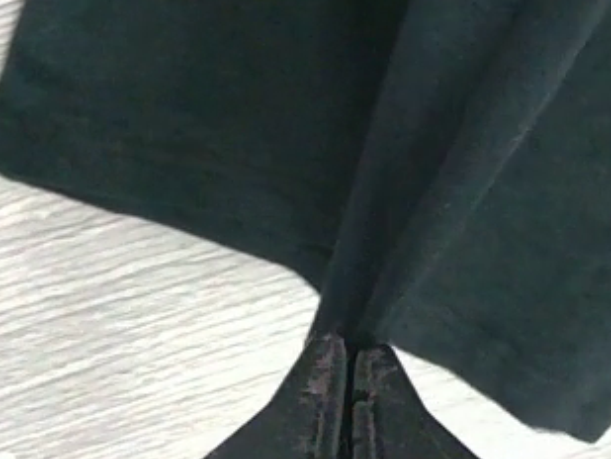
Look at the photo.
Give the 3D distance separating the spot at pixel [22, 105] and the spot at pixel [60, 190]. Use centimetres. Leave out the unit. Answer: 2.4
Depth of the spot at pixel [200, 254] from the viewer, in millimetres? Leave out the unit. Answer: 240
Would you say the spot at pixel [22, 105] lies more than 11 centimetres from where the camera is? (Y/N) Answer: Y
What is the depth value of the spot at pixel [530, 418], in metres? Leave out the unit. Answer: 0.266
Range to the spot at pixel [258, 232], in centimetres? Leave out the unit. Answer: 23.8
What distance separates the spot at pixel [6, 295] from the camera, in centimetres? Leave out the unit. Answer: 23.9
